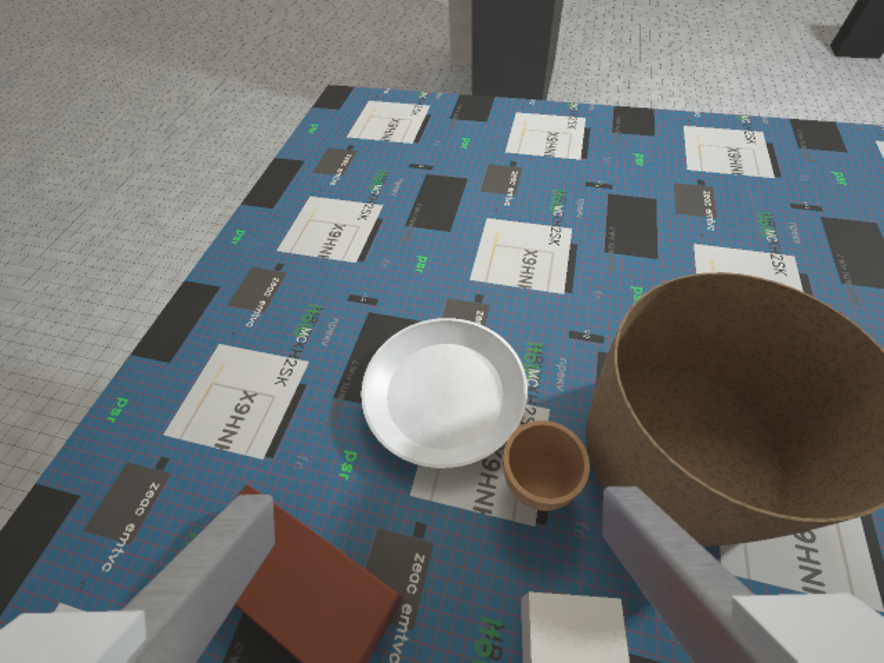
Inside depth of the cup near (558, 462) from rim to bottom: 4.1 cm
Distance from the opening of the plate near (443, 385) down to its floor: 1.3 cm
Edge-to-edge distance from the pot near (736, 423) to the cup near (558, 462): 1.1 cm
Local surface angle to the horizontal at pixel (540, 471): 0°
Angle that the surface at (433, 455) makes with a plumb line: 53°
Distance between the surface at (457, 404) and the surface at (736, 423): 21.6 cm
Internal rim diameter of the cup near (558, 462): 4.9 cm
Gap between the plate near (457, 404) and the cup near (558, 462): 0.7 cm
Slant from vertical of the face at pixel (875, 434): 1°
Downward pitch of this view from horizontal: 56°
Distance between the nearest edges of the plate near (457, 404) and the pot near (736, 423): 4.7 cm
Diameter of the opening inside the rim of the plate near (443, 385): 12.9 cm
